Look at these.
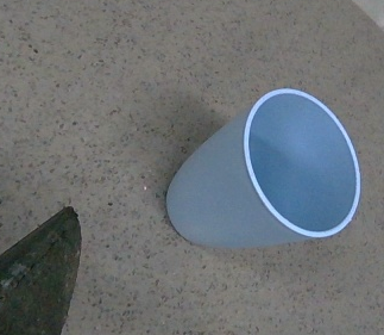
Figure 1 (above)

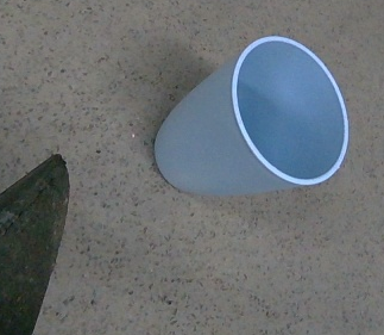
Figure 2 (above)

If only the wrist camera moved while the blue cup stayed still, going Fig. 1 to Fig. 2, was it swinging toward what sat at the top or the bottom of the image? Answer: the bottom
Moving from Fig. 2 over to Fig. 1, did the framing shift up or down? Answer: up
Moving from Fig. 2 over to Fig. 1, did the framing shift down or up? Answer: up
